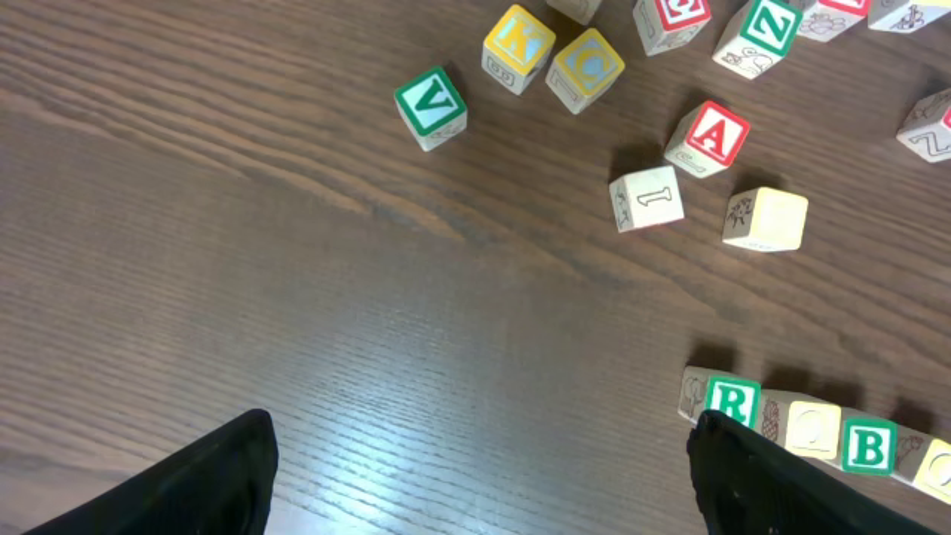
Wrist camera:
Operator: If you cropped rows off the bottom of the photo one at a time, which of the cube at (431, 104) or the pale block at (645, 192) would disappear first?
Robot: The pale block.
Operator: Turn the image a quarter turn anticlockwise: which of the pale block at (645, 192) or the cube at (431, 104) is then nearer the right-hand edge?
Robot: The pale block.
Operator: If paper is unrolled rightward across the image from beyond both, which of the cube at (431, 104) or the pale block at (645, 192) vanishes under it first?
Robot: The cube.
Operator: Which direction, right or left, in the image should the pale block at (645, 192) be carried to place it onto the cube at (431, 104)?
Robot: Left.
